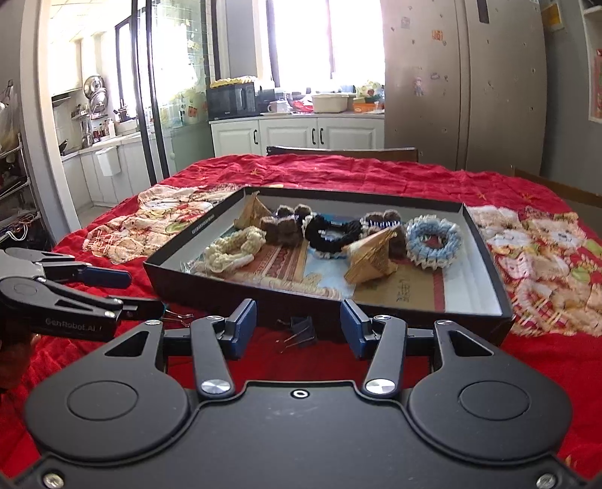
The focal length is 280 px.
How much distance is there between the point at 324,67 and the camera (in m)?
1.982

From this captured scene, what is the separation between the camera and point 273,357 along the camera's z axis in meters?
0.192

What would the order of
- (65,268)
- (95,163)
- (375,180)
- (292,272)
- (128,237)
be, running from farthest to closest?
(95,163) → (375,180) → (128,237) → (292,272) → (65,268)

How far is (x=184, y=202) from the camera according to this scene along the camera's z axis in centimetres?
49.4

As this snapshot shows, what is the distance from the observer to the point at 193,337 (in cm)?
7.8

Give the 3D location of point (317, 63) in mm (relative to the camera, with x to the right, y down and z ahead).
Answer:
(146, -1425, 1981)

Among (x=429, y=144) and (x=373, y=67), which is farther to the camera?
(x=373, y=67)

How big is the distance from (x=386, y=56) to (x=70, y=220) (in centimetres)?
182.0

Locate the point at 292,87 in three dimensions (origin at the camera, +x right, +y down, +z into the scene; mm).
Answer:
(-54, -1221, 2070)

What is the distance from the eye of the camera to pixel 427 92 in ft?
3.739

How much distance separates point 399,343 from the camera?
0.245 ft

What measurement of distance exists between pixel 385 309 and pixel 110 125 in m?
3.986

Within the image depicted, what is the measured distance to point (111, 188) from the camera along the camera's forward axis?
2.639 m

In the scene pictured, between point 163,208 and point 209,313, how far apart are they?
31.7 cm

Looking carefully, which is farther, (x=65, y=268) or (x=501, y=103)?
(x=501, y=103)

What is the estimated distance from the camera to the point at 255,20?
1854 millimetres

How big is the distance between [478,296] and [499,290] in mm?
32

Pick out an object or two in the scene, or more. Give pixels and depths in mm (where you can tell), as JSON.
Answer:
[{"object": "dark binder clip", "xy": [299, 329], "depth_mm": 197}, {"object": "black scrunchie", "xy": [333, 231], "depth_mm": 311}, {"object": "blue scrunchie", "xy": [433, 239], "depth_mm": 291}, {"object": "cream scrunchie", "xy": [235, 248]}, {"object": "black tray", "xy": [233, 297]}]
